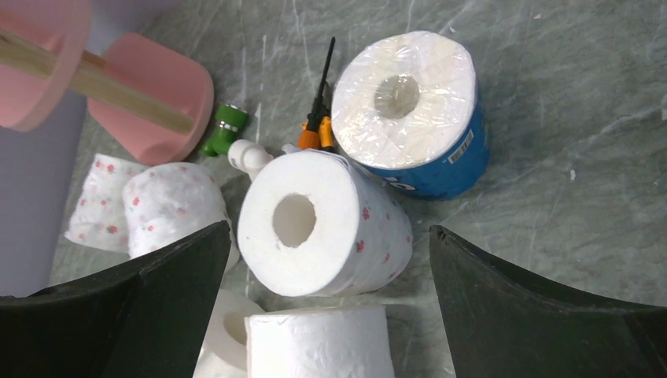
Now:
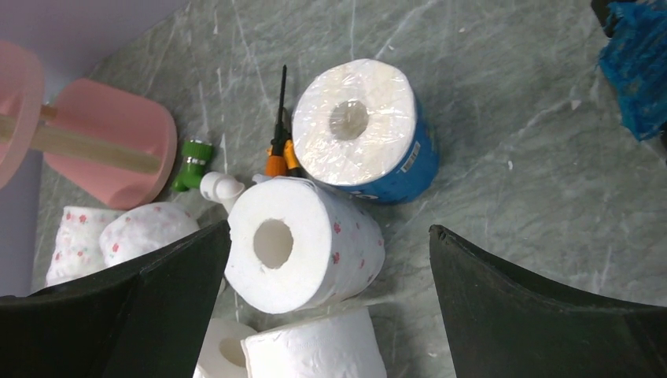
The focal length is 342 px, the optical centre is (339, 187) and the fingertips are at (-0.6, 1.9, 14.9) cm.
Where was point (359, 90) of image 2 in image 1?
[412, 65]
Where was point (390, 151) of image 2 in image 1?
[439, 136]
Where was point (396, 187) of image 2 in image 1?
[436, 180]
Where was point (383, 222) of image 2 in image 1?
[415, 217]
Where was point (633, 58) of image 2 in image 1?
out of view
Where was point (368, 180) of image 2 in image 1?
[409, 166]
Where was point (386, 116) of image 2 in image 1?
[440, 97]
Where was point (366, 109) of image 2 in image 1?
[417, 87]
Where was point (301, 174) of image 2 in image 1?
[335, 151]
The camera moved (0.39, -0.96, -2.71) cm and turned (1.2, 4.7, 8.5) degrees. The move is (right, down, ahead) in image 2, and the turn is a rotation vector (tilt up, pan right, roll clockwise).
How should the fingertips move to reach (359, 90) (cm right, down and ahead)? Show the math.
Same point in image 1: (412, 65)
Lens distortion: small
Without the rotation = (412, 65) rotated by (-1.2, -4.7, -8.5) degrees = (365, 67)
Parallax in y = 67 - 90 = -23 px
Pixels from centre = 67 - 187 = -120 px
Depth = (focal length · move down - pixels from centre · move ahead) / parallax = (342 · (-0.96) - (-120) · (-2.71)) / (-23) = (-328.32 - 325.2) / (-23) = -653.52 / (-23) = 28.4 cm
Right of the camera = (x - centre x) · depth / focal length = (359 - 339) · 28.4 / 342 = 1.7 cm
Down from the camera = (y - centre y) · depth / focal length = (90 - 187) · 28.4 / 342 = -8.1 cm
Offset = (right, down, depth) - fingertips = (1.7, -8.1, 28.4) - (-0.6, 1.9, 14.9) = (2.3, -10.0, 13.5) cm
Would the fingertips close on that exact spot? no
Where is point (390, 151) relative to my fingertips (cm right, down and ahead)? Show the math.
Same point in image 1: (439, 136)
Lens distortion: small
Without the rotation = (439, 136) rotated by (-1.2, -4.7, -8.5) degrees = (401, 132)
Parallax in y = 132 - 151 = -19 px
Pixels from centre = 132 - 187 = -55 px
Depth = (focal length · move down - pixels from centre · move ahead) / parallax = (342 · (-0.96) - (-55) · (-2.71)) / (-19) = (-328.32 - 149.05) / (-19) = -477.37 / (-19) = 25.1 cm
Right of the camera = (x - centre x) · depth / focal length = (390 - 339) · 25.1 / 342 = 3.7 cm
Down from the camera = (y - centre y) · depth / focal length = (151 - 187) · 25.1 / 342 = -2.6 cm
Offset = (right, down, depth) - fingertips = (3.7, -2.6, 25.1) - (-0.6, 1.9, 14.9) = (4.3, -4.5, 10.2) cm
Would the fingertips close on that exact spot? no
